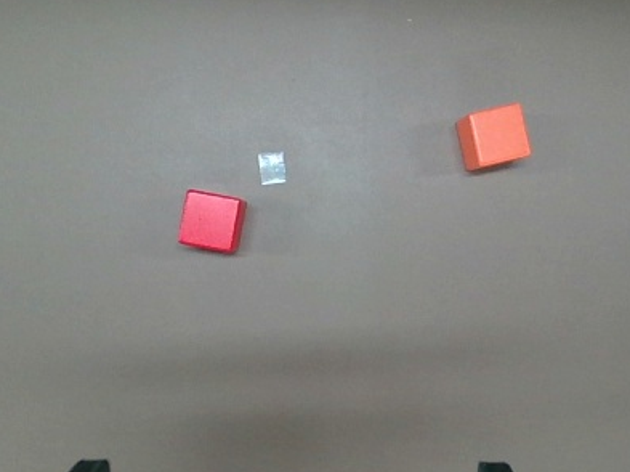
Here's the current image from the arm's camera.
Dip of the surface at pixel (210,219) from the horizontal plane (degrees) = 3 deg
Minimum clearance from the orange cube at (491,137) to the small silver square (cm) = 16.9cm
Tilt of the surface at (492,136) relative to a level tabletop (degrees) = 2 deg
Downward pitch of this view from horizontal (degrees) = 88 deg
